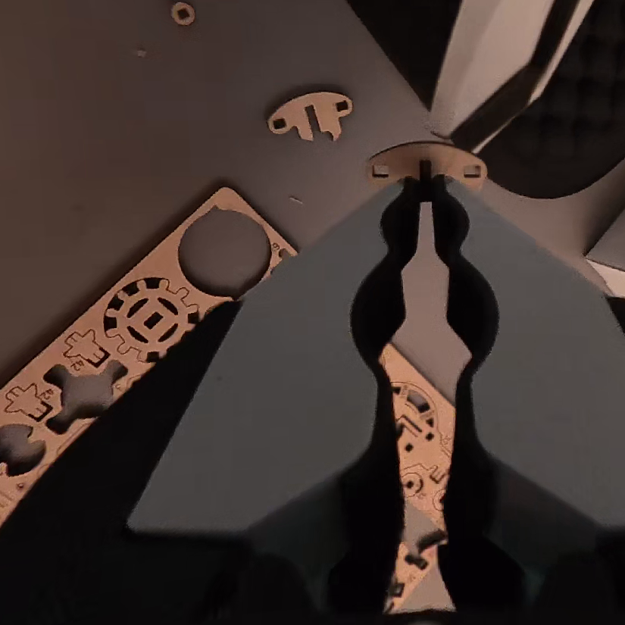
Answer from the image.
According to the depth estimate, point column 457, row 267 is 10 cm from the camera.
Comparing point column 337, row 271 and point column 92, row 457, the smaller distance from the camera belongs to point column 92, row 457.
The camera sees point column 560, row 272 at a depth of 10 cm.
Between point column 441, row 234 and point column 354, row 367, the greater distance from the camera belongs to point column 441, row 234.
